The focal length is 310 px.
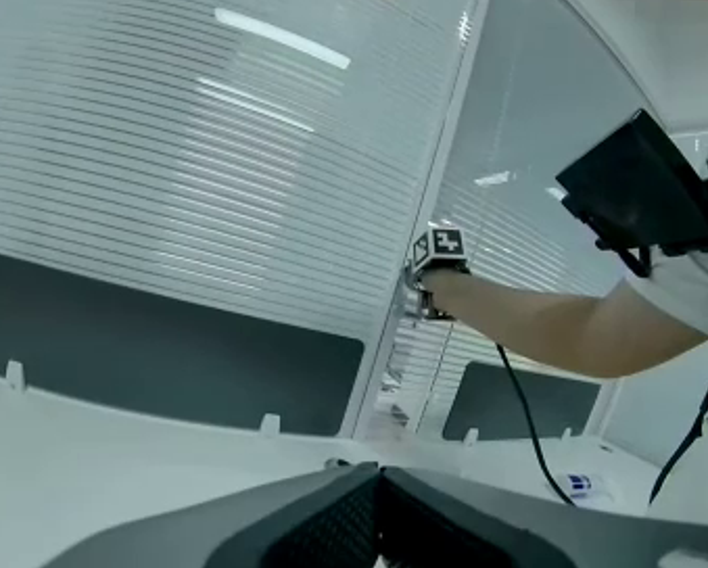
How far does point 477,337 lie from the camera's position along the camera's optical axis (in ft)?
2.528

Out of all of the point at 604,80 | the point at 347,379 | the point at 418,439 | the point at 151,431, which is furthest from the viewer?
the point at 604,80

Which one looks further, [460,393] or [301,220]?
[460,393]

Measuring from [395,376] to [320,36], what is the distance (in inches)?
31.04

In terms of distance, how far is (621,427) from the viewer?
3.380 feet

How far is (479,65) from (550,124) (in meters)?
0.298

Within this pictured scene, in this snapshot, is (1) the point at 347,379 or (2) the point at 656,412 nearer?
(1) the point at 347,379

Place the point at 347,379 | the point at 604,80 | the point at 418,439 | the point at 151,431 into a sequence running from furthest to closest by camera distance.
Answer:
1. the point at 604,80
2. the point at 418,439
3. the point at 347,379
4. the point at 151,431

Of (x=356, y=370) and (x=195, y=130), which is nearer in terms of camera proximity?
(x=195, y=130)

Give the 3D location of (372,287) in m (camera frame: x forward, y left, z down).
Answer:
(0.686, -0.041, 0.006)

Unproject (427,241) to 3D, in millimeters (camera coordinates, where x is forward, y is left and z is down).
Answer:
(522, -123, -74)

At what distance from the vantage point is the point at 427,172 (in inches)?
27.72

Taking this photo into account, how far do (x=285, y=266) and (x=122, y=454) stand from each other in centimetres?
44.1

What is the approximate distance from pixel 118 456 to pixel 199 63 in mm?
710

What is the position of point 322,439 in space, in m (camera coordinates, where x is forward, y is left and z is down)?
(0.643, 0.073, 0.342)

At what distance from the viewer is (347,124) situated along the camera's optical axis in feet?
2.083

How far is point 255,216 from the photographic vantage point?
592 mm

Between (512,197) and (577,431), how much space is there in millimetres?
957

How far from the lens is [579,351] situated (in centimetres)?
30.8

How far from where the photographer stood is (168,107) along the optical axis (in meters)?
0.515

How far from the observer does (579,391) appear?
954 millimetres

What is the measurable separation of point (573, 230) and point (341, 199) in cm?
78.4

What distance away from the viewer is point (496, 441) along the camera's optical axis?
32.41 inches
